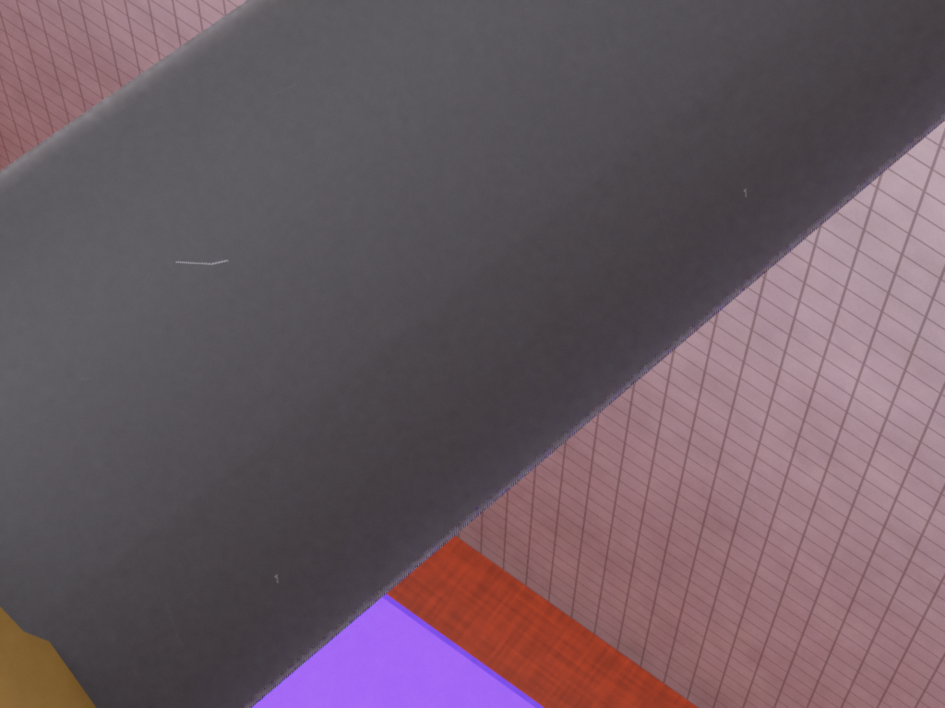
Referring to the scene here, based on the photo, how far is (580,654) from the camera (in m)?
1.744

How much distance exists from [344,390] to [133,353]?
29mm

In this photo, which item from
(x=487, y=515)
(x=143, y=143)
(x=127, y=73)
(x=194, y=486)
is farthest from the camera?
(x=487, y=515)

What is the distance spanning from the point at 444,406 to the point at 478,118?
0.040 meters

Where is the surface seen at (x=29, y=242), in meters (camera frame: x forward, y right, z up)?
(0.358, -0.059, 0.015)

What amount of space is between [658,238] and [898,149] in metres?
0.059

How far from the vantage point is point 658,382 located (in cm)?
135.2

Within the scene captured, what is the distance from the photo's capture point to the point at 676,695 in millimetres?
1733

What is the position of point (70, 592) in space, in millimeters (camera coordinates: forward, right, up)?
(338, -50, -30)

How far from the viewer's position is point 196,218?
360mm

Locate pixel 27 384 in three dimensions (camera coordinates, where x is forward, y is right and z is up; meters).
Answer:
(0.344, -0.057, -0.004)

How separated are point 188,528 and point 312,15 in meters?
0.082

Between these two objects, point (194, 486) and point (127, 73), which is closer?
point (194, 486)

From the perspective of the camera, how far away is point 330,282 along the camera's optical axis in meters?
0.361

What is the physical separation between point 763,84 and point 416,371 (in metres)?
0.073

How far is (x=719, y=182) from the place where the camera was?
1.298 feet

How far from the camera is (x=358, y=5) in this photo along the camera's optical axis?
0.386 m

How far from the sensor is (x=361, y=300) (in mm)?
362

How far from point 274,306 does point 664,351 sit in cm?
8.0

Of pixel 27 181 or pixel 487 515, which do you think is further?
pixel 487 515

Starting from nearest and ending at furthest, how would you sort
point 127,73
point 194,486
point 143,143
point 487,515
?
1. point 194,486
2. point 143,143
3. point 127,73
4. point 487,515

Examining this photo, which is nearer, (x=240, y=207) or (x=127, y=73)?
(x=240, y=207)

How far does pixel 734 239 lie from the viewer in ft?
1.325
